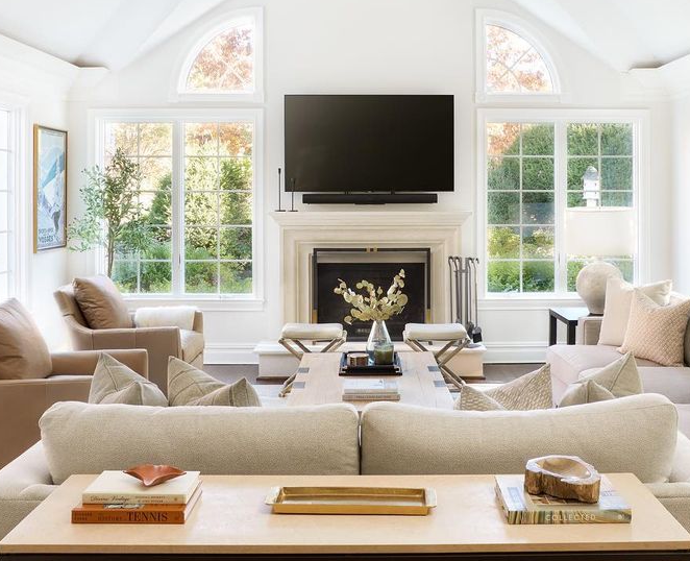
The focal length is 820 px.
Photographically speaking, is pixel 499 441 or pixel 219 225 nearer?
pixel 499 441

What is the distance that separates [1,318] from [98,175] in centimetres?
322

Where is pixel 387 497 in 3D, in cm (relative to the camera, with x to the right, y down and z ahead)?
(10, 51, 199)

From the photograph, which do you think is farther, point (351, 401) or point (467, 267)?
point (467, 267)

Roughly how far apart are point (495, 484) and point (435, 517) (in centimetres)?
24

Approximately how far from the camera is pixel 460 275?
23.3ft

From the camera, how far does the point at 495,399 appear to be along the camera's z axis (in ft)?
8.96

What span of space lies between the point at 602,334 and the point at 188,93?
13.6 feet

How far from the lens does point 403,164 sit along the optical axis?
7.00m

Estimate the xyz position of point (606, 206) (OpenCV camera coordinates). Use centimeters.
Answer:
(236, -66, 727)

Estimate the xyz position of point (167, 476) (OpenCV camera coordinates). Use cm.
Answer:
(-42, 46, 203)

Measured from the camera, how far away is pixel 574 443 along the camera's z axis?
7.30 feet

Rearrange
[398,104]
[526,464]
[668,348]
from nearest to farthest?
[526,464], [668,348], [398,104]

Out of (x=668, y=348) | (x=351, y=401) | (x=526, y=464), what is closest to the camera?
(x=526, y=464)

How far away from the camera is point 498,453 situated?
2.24 m

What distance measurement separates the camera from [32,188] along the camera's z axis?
6467mm

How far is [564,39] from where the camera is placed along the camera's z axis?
23.2 ft

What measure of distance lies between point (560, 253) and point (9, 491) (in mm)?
5816

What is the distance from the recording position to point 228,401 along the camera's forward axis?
8.28ft

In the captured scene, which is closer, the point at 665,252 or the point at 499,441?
the point at 499,441

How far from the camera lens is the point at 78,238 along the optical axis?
7245mm

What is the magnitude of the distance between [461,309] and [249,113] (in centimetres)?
254

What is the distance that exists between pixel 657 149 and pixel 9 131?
5.37 metres
